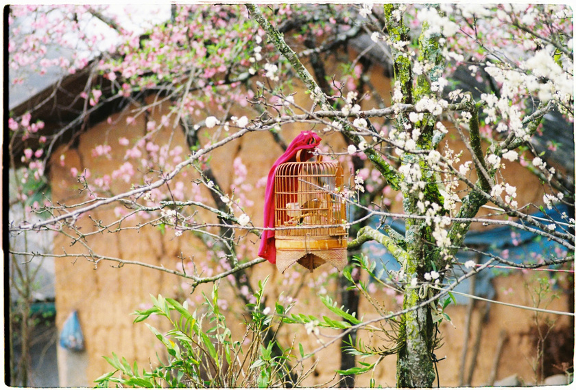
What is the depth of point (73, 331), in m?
13.472
